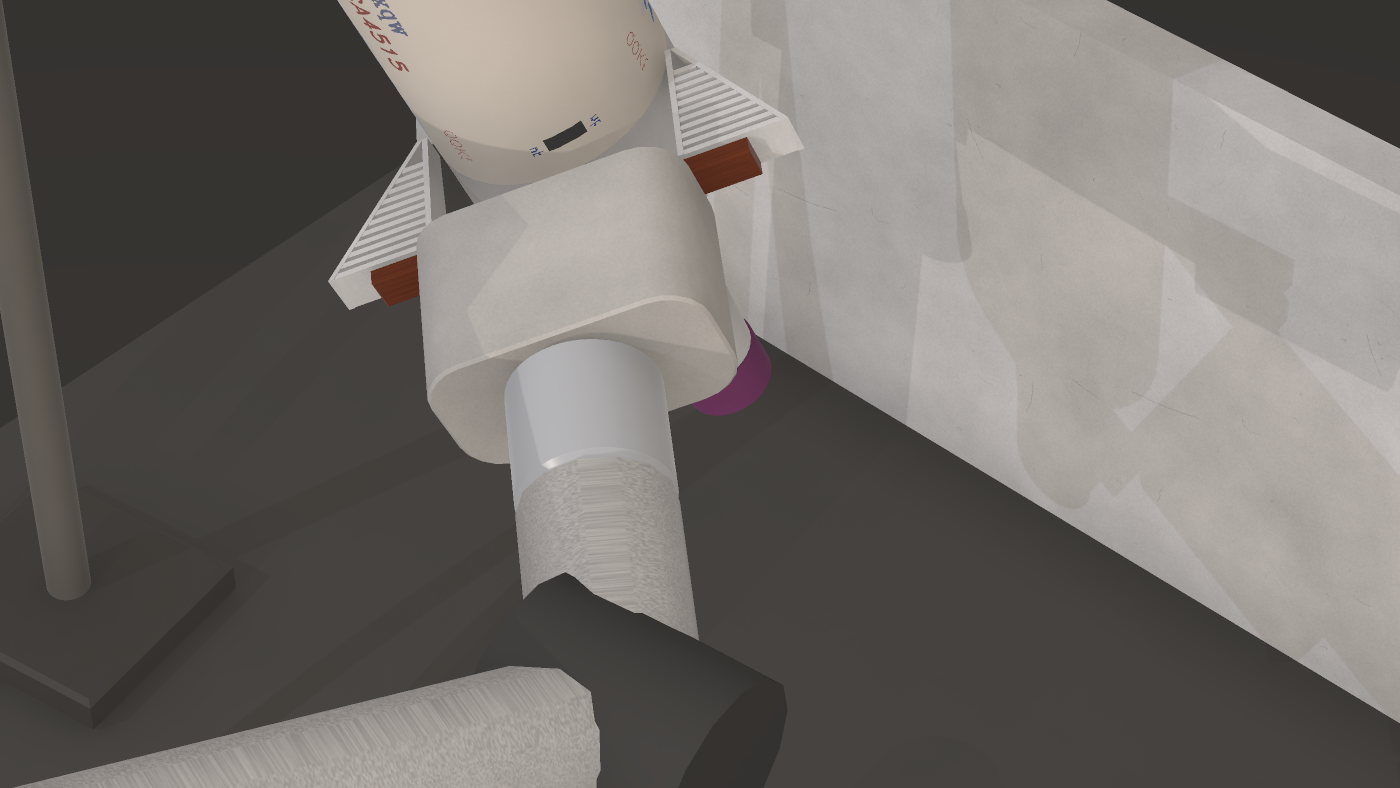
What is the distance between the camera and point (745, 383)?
1043mm

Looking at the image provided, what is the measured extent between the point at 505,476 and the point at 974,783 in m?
0.222

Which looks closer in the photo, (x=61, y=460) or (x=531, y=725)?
(x=531, y=725)

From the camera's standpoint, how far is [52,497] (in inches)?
43.36

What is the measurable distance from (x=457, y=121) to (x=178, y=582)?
0.299m

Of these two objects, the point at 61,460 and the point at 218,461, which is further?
the point at 218,461

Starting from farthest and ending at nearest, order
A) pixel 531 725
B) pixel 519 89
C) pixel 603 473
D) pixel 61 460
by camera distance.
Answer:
pixel 61 460 → pixel 519 89 → pixel 603 473 → pixel 531 725

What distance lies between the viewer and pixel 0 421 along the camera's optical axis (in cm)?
217.0

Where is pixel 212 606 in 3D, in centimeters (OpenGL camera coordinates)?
(-17.5, -7.6, -115.1)

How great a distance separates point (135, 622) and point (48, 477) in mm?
67

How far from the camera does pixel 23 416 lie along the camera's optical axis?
1077 mm

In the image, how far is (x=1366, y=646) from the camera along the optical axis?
3.682 feet

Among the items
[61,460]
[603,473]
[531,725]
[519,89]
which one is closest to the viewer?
[531,725]

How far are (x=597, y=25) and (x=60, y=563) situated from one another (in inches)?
13.35

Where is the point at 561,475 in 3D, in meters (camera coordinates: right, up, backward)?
(-0.036, -0.021, -0.828)

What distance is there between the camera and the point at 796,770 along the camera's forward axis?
3.637ft

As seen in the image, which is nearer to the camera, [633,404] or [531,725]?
[531,725]

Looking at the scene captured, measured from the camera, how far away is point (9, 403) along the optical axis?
2.183m

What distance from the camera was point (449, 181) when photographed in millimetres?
1334

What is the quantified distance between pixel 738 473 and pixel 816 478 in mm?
30

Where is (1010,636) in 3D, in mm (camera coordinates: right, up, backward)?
(112, -88, -1156)

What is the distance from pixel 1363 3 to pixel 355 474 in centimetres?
153.9

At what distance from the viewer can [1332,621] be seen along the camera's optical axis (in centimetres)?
112.7
